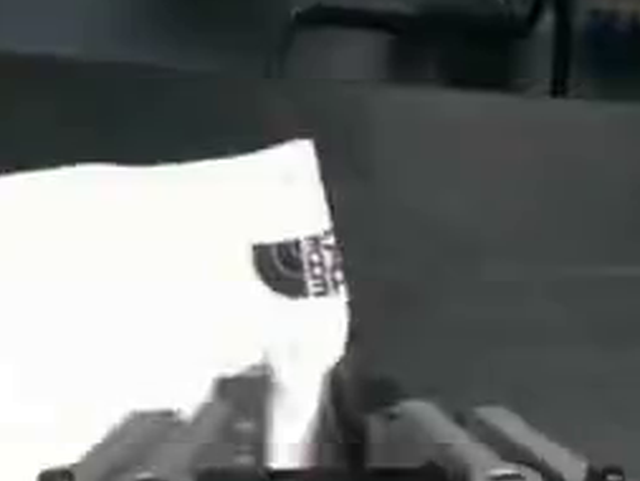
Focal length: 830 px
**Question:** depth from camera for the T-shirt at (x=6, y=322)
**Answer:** around 9.6 inches

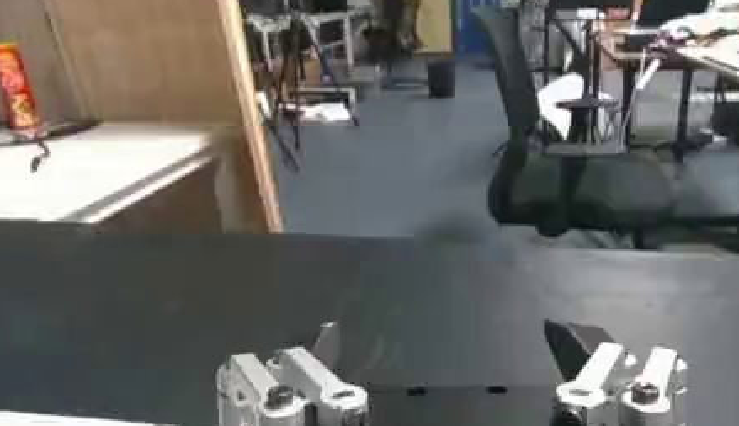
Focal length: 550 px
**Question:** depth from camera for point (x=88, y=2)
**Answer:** around 61.2 inches

